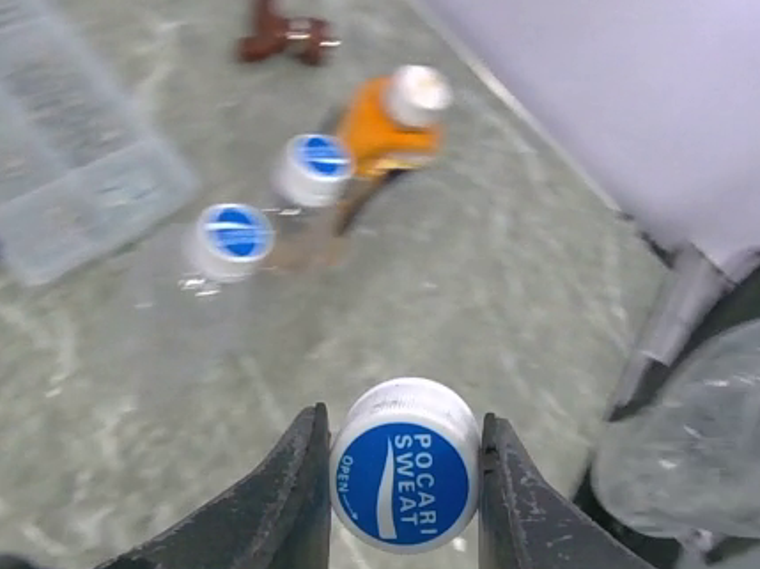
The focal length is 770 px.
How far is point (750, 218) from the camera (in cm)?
83.9
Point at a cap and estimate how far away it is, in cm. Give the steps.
Position in the image: (404, 477)
Edge pixels: (401, 553), (407, 378)
Apparent size = √((407 − 401)² + (553 − 378)²) = 175 px
Real size ≈ 3.1 cm
Distance = focal length × real size / apparent size = 770 × 3.1 / 175 = 13.6 cm
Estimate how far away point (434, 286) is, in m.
0.670
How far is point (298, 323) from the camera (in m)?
0.584
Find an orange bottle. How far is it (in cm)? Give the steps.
Position in the image: (390, 123)
Edge pixels: (350, 105), (404, 171)
Apparent size = √((404 − 350)² + (171 − 105)²) = 85 px
Real size ≈ 5.1 cm
Distance = focal length × real size / apparent size = 770 × 5.1 / 85 = 46.2 cm
